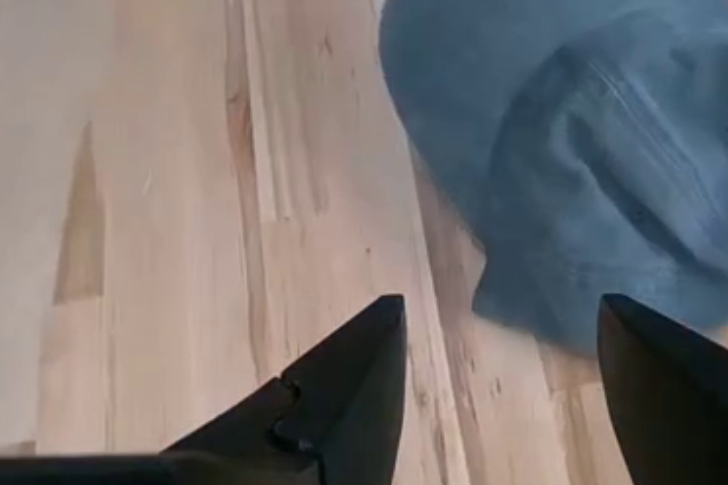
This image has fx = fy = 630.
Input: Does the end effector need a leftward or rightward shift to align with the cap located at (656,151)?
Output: right
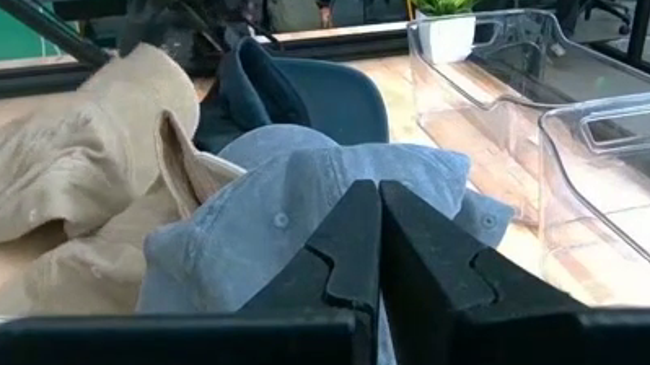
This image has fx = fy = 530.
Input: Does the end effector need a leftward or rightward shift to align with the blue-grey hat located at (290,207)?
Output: left
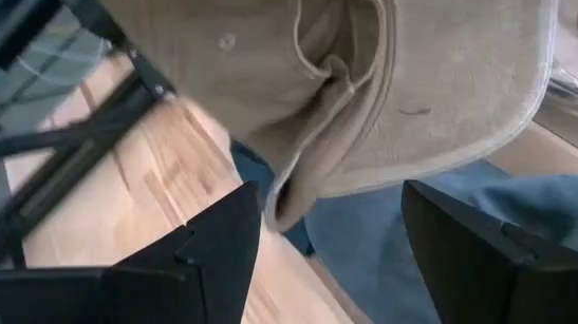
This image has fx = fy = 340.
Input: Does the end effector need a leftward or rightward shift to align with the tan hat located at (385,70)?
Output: right
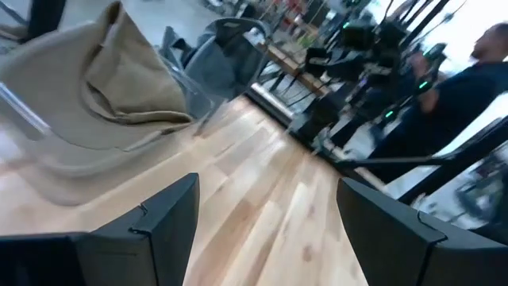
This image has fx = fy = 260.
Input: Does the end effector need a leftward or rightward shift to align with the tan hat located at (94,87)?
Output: left
